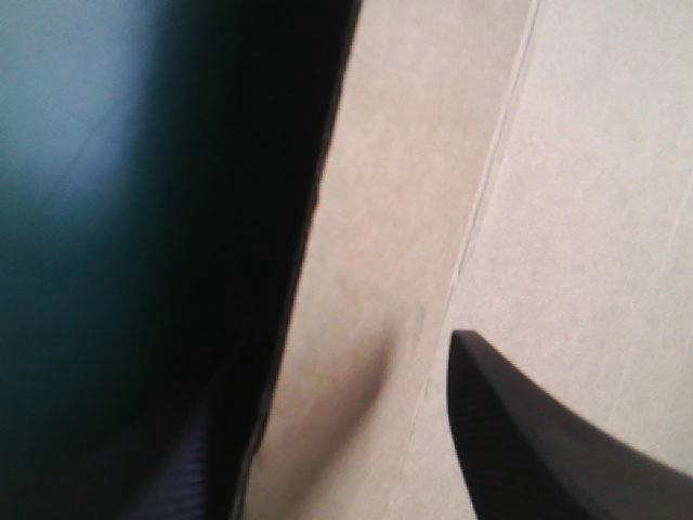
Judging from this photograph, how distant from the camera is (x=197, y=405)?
0.286 ft

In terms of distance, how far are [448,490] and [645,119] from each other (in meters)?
0.17

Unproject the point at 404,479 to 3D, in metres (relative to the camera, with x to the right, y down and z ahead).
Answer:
(0.022, 0.085, 0.187)

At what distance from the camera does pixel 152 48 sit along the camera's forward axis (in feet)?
0.28

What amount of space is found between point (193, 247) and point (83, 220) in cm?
2.0

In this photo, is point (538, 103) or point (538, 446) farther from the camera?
point (538, 103)

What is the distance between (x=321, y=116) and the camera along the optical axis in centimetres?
11.2

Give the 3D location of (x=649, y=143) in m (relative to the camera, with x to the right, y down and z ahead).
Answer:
(0.134, -0.039, 0.237)

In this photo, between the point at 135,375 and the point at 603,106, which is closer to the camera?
the point at 135,375

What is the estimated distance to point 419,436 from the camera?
0.606 ft

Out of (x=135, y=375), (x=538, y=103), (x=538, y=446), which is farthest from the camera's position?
(x=538, y=103)

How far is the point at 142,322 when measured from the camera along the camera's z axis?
3.93 inches

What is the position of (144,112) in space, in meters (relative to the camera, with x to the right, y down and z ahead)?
(-0.032, -0.020, 0.088)

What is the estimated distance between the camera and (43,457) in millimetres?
96

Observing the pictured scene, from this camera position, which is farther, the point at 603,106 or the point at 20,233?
the point at 603,106

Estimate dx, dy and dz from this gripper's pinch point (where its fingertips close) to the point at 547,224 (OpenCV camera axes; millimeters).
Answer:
(74, -35, 79)

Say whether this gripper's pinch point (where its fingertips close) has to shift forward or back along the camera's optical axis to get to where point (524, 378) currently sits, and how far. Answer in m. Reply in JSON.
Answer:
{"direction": "back", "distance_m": 0.024}

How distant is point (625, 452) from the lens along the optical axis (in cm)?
7.2

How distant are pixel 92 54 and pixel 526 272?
0.539 feet

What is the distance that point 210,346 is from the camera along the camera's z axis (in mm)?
112

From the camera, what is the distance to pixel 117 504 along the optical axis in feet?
0.20

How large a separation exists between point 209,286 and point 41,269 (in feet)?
0.10

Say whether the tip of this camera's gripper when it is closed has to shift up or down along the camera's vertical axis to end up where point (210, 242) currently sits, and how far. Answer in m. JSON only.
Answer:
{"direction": "up", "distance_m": 0.030}

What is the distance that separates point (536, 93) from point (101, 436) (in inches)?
5.79

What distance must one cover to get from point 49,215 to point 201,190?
0.03 meters

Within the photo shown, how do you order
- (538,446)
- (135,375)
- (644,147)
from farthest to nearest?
(644,147)
(135,375)
(538,446)

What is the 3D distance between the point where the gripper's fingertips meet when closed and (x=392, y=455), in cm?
6.6
